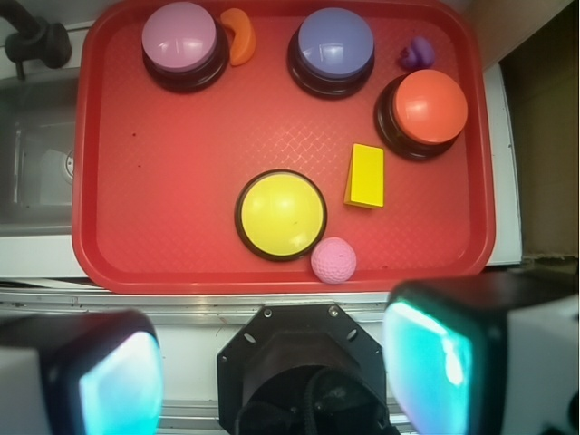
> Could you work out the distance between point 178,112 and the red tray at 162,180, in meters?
0.070 m
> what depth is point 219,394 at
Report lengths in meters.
0.260 m
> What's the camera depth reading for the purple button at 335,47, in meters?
0.262 m
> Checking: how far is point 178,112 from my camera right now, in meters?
0.293 m
